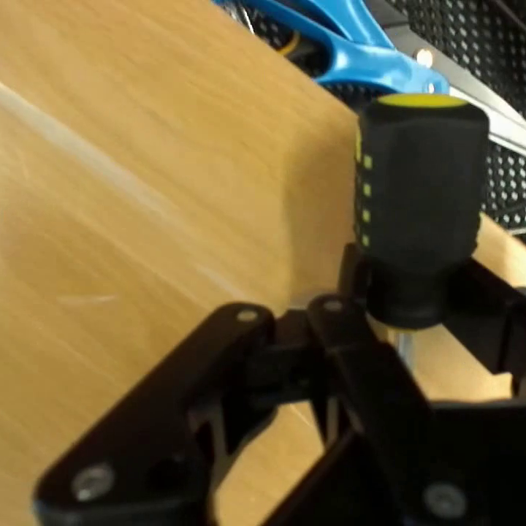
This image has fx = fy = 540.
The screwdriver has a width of 3 centimeters.
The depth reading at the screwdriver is 13 centimeters.
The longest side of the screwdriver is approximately 6 centimeters.
